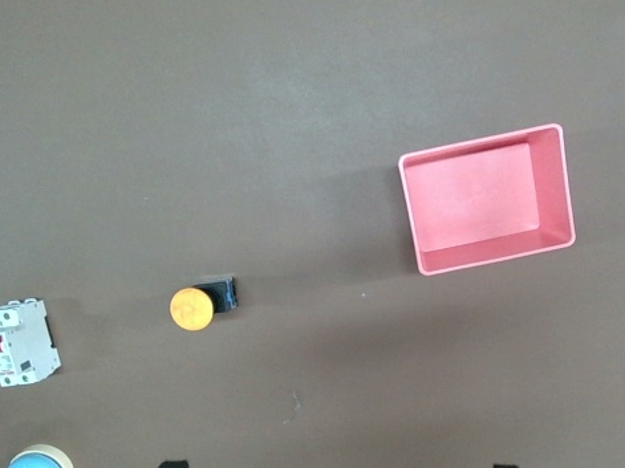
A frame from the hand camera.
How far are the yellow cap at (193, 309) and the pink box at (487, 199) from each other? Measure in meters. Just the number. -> 0.303
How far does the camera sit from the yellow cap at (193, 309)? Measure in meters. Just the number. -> 0.455
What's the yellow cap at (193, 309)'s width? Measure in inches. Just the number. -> 1.5
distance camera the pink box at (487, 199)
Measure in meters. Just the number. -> 0.520
